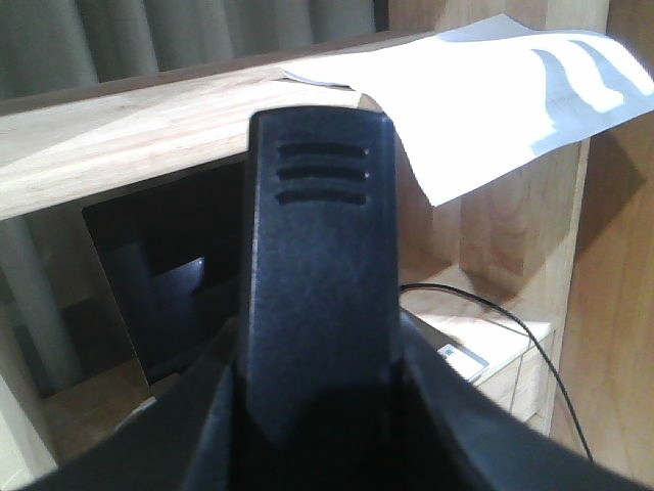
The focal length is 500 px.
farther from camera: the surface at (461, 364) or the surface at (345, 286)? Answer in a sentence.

Of the surface at (461, 364) and the surface at (345, 286), the camera is farther from the surface at (461, 364).

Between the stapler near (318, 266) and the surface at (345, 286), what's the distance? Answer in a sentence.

As the crow flies, the stapler near (318, 266) to the surface at (345, 286) is 0.007 m.

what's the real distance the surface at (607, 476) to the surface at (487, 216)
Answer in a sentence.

A string stretched from the surface at (607, 476) to the surface at (487, 216) would measure 0.629 m.

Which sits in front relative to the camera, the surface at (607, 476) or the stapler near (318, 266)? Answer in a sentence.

Between the surface at (607, 476) and the stapler near (318, 266), the one closer to the camera is the surface at (607, 476).

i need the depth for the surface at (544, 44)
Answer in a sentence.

The distance from the camera to the surface at (544, 44) comes out to 0.433 m.

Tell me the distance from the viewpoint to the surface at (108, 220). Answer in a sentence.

Looking through the camera, the surface at (108, 220) is about 0.533 m away.

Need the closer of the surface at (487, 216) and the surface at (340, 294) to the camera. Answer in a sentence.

In the depth comparison of the surface at (487, 216) and the surface at (340, 294), the closer one is the surface at (340, 294).

